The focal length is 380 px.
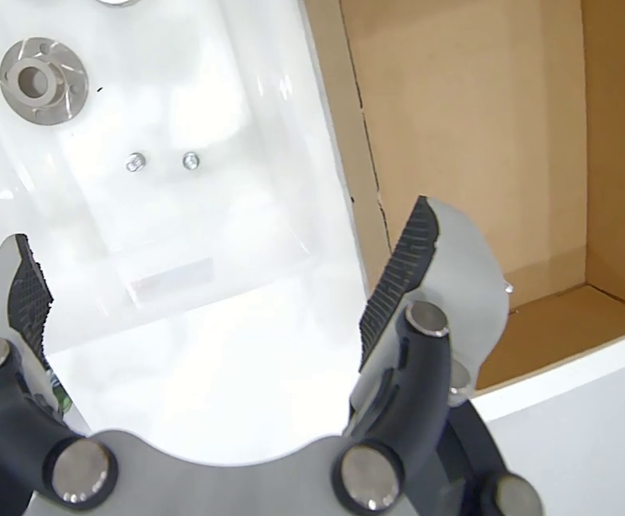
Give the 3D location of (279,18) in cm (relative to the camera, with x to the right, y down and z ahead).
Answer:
(-2.2, -15.9, 23.8)

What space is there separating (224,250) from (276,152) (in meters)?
0.09

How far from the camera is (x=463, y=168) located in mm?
321

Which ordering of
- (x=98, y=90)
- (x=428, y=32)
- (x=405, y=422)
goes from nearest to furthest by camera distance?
1. (x=405, y=422)
2. (x=98, y=90)
3. (x=428, y=32)

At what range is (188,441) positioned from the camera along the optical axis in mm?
375

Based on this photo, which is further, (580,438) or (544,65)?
(580,438)

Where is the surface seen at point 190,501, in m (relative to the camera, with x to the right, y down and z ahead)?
(-0.018, 0.036, 0.056)

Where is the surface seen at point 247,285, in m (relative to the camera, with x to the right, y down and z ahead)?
(-0.058, 0.024, 0.317)

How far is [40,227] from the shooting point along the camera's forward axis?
251mm

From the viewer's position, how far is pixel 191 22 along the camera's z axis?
0.22m

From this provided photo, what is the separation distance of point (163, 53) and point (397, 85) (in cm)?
16.8

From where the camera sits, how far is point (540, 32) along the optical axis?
291mm

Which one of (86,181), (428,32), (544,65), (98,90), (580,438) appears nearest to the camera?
(98,90)

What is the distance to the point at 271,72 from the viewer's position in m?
0.25

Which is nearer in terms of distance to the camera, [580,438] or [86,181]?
[86,181]

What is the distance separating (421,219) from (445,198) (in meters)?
0.23

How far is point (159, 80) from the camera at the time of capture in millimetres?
231

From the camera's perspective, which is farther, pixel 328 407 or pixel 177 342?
pixel 328 407

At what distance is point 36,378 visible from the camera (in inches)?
2.85

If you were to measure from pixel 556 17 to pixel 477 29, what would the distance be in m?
0.06

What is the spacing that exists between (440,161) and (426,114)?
0.04m

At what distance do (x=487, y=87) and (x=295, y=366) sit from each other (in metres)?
0.28

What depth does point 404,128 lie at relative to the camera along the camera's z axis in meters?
0.29
